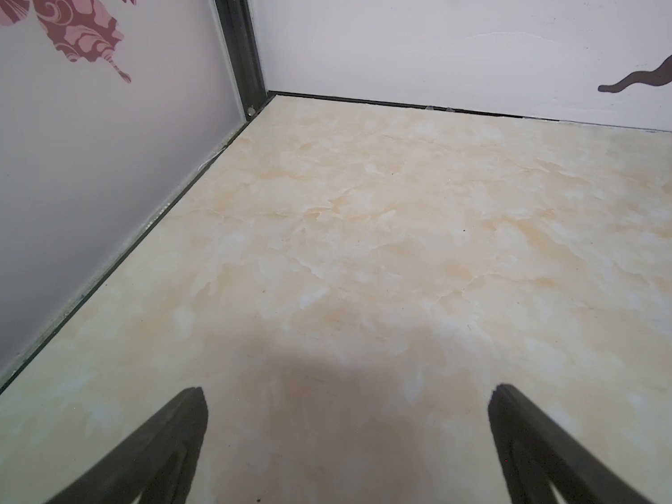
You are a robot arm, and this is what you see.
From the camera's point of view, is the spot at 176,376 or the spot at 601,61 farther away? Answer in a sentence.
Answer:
As for the spot at 601,61 and the spot at 176,376, the farther away is the spot at 601,61.
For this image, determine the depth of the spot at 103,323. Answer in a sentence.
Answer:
The camera sees the spot at 103,323 at a depth of 0.209 m.
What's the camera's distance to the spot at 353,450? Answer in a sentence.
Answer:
The distance from the camera to the spot at 353,450 is 0.156 m.
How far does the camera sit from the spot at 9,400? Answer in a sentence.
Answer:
Seen from the camera, the spot at 9,400 lies at a depth of 0.181 m.
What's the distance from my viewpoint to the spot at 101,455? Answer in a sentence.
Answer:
The spot at 101,455 is at a depth of 0.162 m.
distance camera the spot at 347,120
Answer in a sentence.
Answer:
The spot at 347,120 lies at roughly 0.367 m from the camera.
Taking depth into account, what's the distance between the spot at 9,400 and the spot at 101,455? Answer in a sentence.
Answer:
The direct distance between the spot at 9,400 and the spot at 101,455 works out to 0.072 m.
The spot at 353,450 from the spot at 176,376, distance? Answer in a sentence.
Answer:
The estimated distance from the spot at 176,376 to the spot at 353,450 is 0.110 m.
